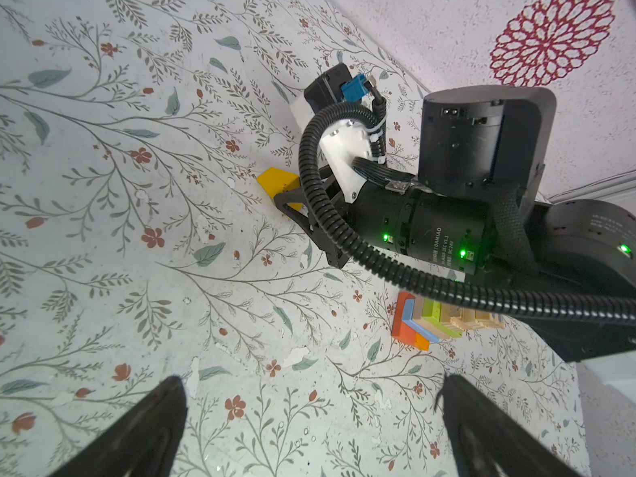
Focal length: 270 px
Please report the distance between the lens and the tower at (435,321). Roughly is fine.
roughly 33 cm

Tell me how far into the scene the point at (366,259) sits, measured from the camera. Roughly is fine.
roughly 13 cm

Find the distance between the point at (288,456) and the camera. Roughly is fine.
roughly 27 cm

What is the distance between the point at (288,456) and the tower at (435,321), measured point to point? Roughly is fine.
roughly 21 cm

